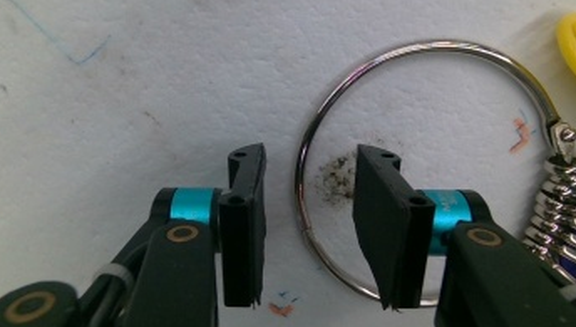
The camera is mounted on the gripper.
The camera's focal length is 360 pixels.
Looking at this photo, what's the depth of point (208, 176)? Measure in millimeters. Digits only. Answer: 114
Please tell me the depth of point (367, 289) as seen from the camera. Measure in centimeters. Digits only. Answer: 12.9
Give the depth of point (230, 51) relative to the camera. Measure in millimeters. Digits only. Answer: 103
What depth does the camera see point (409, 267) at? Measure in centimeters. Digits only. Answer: 7.2
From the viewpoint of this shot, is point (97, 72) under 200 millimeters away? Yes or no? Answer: yes
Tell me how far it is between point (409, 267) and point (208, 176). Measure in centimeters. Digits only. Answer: 6.6
